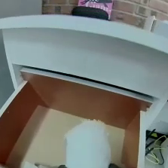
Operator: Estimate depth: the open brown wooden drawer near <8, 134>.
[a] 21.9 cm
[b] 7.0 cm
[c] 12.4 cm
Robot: a
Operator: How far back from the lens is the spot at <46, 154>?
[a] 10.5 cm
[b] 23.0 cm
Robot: b
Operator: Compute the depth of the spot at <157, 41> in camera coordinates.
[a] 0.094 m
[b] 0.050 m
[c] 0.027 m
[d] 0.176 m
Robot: a
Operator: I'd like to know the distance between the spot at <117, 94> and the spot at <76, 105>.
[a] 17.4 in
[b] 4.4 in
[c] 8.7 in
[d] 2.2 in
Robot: b
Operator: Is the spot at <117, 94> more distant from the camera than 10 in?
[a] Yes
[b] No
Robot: b
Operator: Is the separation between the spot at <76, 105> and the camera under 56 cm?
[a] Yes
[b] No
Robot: a
